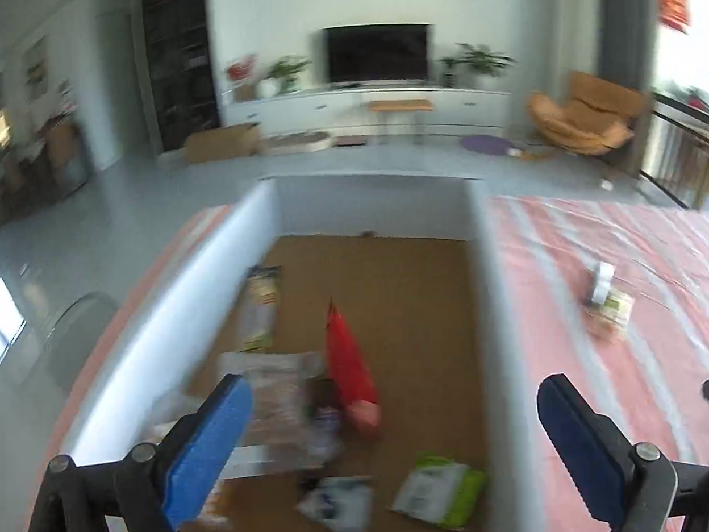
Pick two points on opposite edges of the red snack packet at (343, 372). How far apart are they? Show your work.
Actual size: about 2.7 cm
Edges: (332, 377), (364, 364)
Size in pixels = sqrt((364 - 332)^2 + (377 - 364)^2) = 35 px
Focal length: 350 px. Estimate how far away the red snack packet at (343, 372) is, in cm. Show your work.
Depth = focal length * actual size / size in pixels = 350 * 2.7 / 35 = 27.0 cm
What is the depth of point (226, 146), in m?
2.400
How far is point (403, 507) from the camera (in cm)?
20.2
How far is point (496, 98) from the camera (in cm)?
243.5
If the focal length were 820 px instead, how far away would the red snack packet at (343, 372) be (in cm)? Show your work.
Depth = focal length * actual size / size in pixels = 820 * 2.7 / 35 = 63.3 cm
